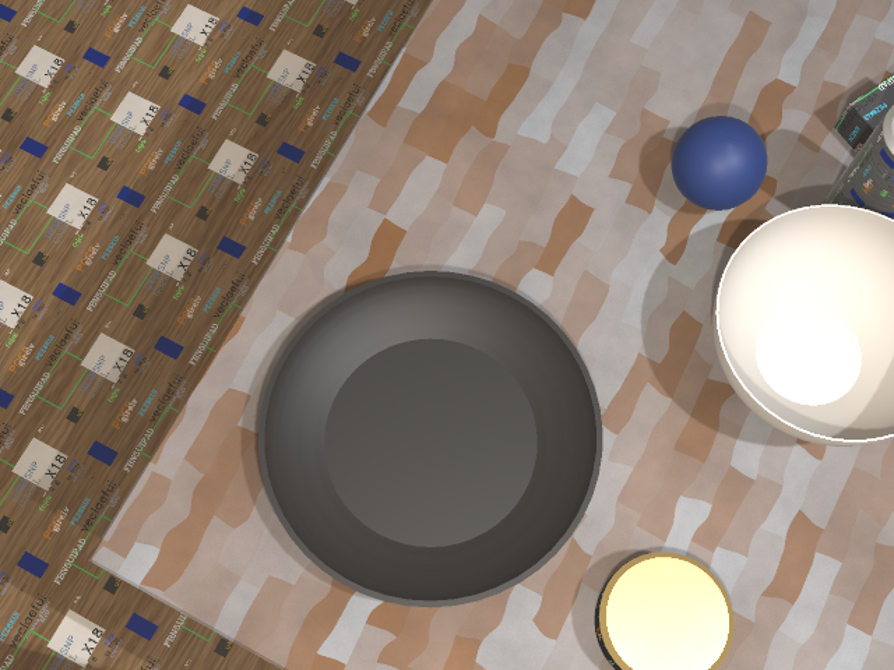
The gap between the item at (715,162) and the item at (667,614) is 25 cm.
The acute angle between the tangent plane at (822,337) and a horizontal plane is 0°.
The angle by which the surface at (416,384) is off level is 0°.
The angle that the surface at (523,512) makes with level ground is 25°.
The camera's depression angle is 72°.
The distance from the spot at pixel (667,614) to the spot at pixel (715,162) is 30 cm.
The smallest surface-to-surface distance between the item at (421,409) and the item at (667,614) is 4 cm.
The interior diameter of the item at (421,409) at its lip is 22 cm.
